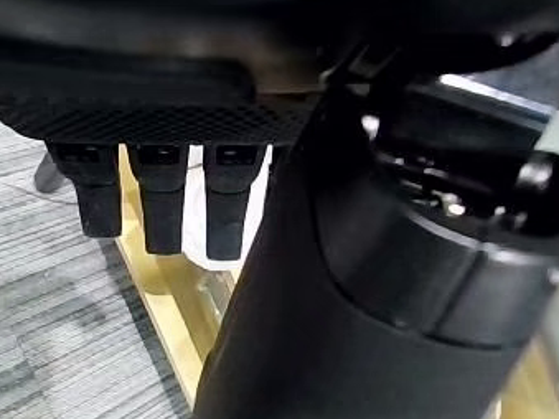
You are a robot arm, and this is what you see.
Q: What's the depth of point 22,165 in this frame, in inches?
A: 21.3 inches.
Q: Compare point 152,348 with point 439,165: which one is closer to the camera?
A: Point 439,165.
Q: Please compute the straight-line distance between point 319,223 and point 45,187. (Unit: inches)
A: 22.5 inches.
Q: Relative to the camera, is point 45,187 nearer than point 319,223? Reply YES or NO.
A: NO.
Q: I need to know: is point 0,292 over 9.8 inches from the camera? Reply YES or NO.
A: YES.
